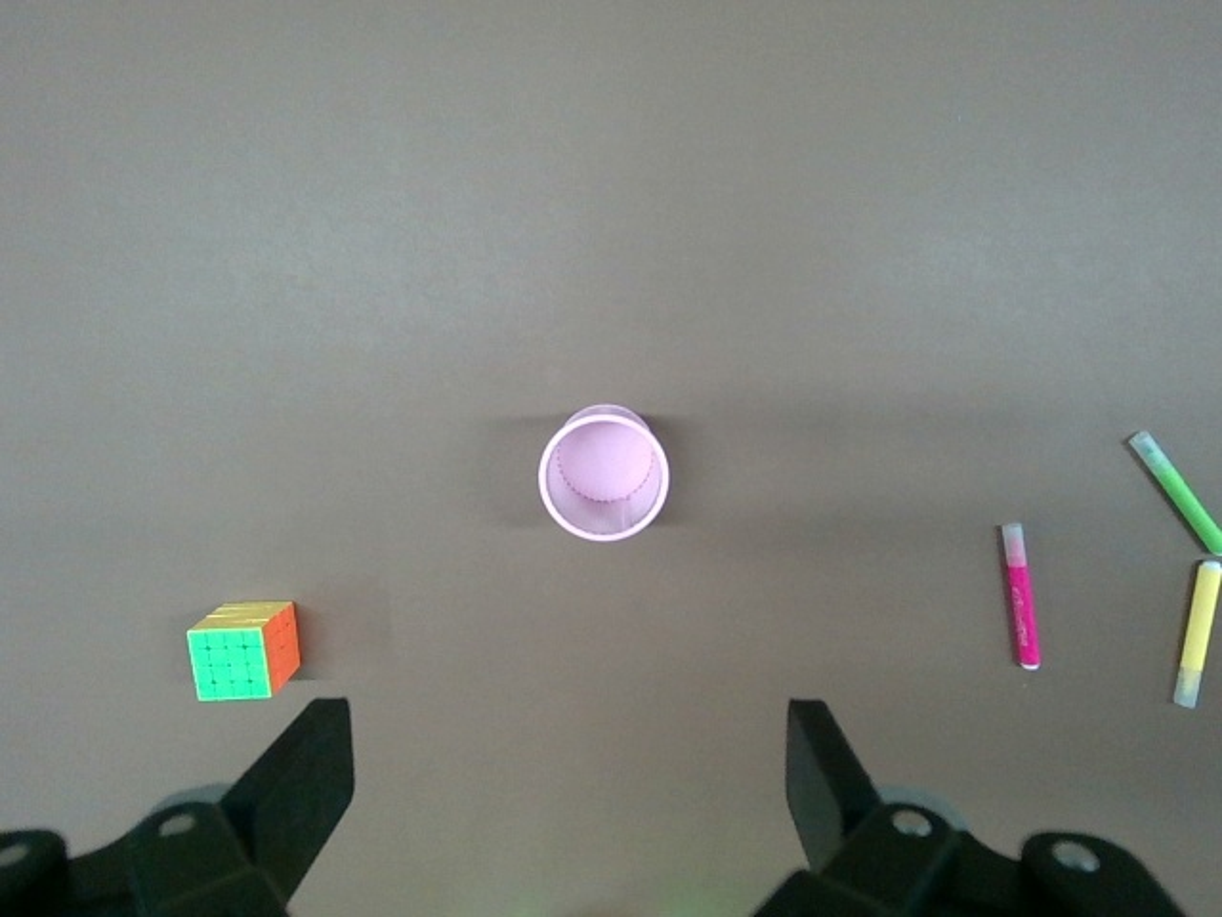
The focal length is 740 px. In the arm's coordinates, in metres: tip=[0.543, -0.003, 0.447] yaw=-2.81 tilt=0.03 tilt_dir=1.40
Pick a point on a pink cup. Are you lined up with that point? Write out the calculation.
Pink cup: pixel (604, 472)
Spot straight below the gripper: (612, 482)
Offset right in the picture ≈ -0.007 m
Offset up in the picture ≈ 0.009 m
Picture right, in the arm's axes = (cos(yaw), sin(yaw)) = (cos(-2.81), sin(-2.81)) = (-0.946, -0.326)
Picture up, in the arm's axes = (-sin(yaw), cos(yaw)) = (0.326, -0.946)
Move = offset right · picture right + offset up · picture up = -0.007 · (-0.946, -0.326) + 0.009 · (0.326, -0.946) = (0.010, -0.006) m
Goal = tip + move = (0.543, -0.003) + (0.010, -0.006) = (0.553, -0.009) m
Distance to move = √(0.010² + (-0.006)²) = 0.012 m
Lined up (within 0.02 m)? 0.012 < 0.02, so yes
